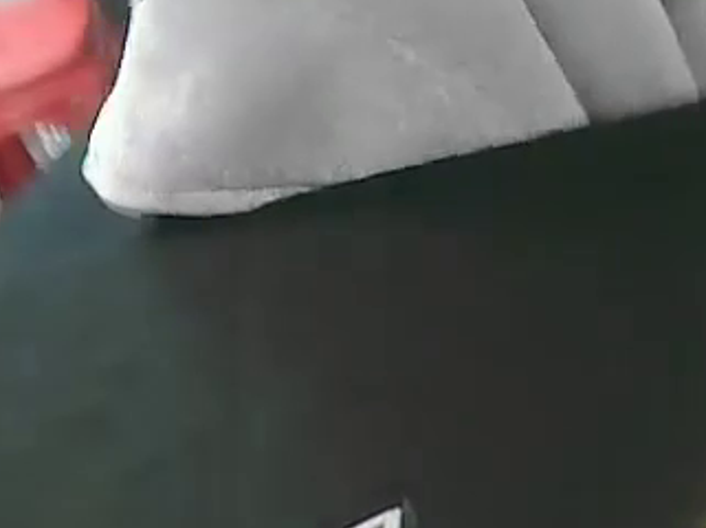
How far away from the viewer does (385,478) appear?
31.0 centimetres

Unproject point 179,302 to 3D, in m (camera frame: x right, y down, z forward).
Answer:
(-0.064, 0.014, 0.385)

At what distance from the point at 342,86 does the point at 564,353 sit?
0.142 m

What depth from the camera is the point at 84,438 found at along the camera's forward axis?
354 millimetres

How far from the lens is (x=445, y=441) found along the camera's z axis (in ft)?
1.025

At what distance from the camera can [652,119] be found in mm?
381

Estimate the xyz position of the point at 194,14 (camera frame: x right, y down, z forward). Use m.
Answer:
(-0.059, -0.094, 0.385)

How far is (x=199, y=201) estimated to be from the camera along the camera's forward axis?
405 millimetres

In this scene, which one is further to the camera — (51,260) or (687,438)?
(51,260)

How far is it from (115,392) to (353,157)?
12.5 centimetres

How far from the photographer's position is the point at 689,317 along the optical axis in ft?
1.036

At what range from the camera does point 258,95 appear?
39.4 cm

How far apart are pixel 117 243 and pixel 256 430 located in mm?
119

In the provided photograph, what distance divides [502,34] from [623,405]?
0.526ft

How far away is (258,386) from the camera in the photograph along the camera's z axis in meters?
0.348

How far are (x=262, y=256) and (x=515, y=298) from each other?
103 millimetres

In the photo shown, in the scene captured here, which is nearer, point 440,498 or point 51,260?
point 440,498

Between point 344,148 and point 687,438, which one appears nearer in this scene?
point 687,438

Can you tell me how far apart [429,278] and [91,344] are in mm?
128

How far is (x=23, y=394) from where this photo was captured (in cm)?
37.6

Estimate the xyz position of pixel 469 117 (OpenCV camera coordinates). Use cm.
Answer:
(4.6, -5.8, 39.2)
